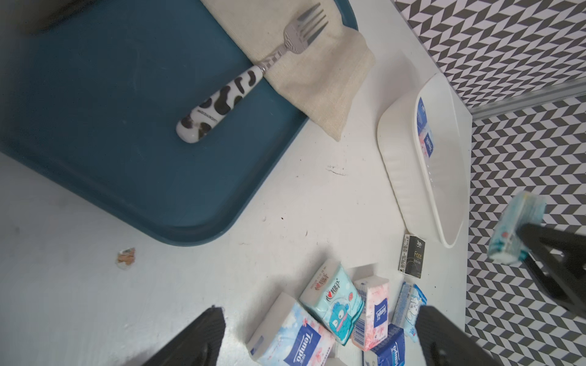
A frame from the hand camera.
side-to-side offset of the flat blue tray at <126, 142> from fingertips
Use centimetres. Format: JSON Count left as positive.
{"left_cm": 11.5}
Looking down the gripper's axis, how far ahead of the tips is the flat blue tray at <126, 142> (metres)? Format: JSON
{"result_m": 0.068}
